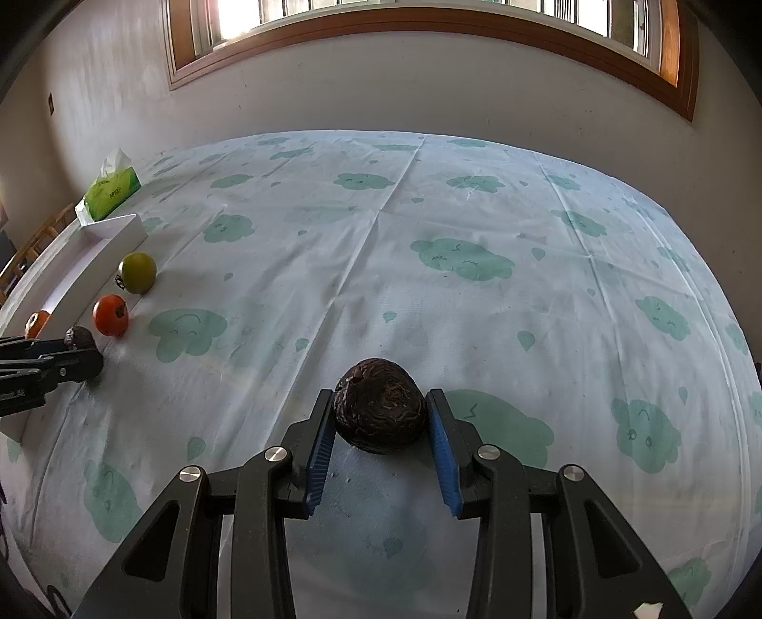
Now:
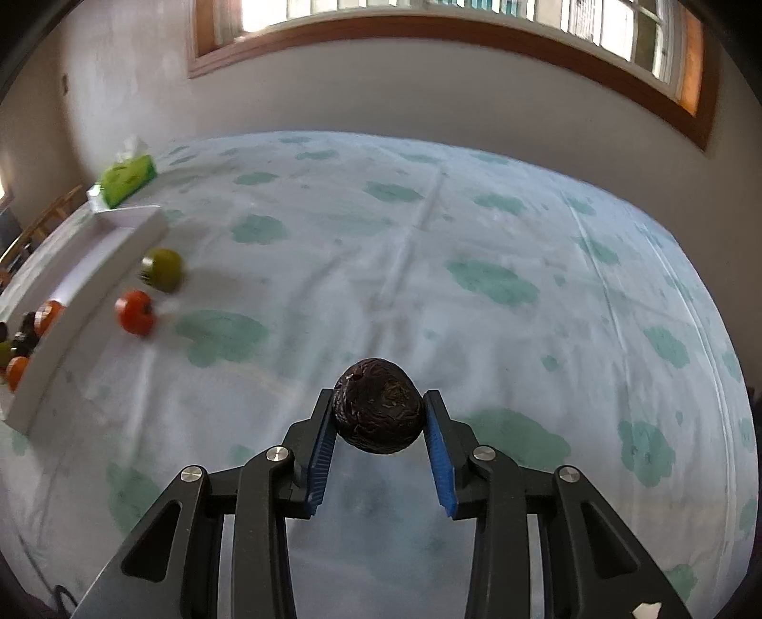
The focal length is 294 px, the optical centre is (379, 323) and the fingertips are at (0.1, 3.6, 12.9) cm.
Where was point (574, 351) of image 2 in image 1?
[555, 325]
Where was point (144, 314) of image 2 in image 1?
[118, 316]
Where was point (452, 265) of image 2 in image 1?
[418, 245]
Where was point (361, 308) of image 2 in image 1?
[319, 294]
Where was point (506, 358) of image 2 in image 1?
[475, 336]
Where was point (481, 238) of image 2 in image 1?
[452, 217]
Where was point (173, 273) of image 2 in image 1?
[145, 276]
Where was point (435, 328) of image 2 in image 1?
[395, 309]
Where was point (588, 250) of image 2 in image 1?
[572, 223]
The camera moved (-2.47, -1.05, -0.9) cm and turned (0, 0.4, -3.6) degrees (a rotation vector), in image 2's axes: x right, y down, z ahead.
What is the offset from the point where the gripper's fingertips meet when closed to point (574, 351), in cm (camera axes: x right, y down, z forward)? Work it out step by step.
In image 1: (555, 325)
Lens distortion: too large to triangulate
Estimated depth ≈ 16.2 cm
Right of the camera ≈ 12.8 cm
Down from the camera ≈ 1.8 cm
Offset = (right, down, depth) - fingertips = (12.8, 1.8, 16.2) - (0.1, 3.6, 12.9) = (12.7, -1.8, 3.3) cm
Is that point where the fingertips would close? no
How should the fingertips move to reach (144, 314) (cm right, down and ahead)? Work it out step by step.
In image 1: (118, 316)
Lens distortion: too large to triangulate
Estimated depth ≈ 15.6 cm
Right of the camera ≈ -16.3 cm
Down from the camera ≈ -0.7 cm
Offset = (right, down, depth) - fingertips = (-16.3, -0.7, 15.6) - (0.1, 3.6, 12.9) = (-16.4, -4.3, 2.7) cm
Is that point where the fingertips would close? no
